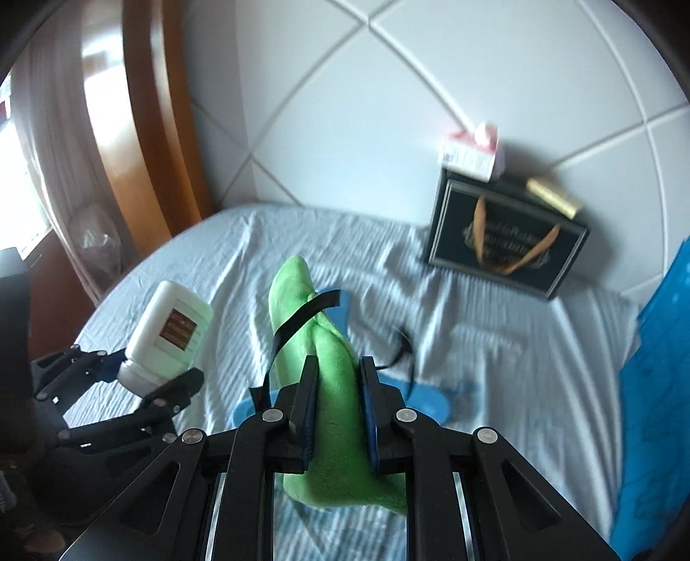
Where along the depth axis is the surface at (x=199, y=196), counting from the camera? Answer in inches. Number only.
22.3
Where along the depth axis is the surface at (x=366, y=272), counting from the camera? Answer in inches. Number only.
18.1
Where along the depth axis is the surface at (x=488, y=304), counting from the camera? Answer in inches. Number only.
16.0
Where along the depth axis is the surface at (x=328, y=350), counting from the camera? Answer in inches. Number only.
4.7
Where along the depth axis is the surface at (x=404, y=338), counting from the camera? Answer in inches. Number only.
14.6
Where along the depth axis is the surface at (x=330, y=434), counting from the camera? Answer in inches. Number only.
3.4
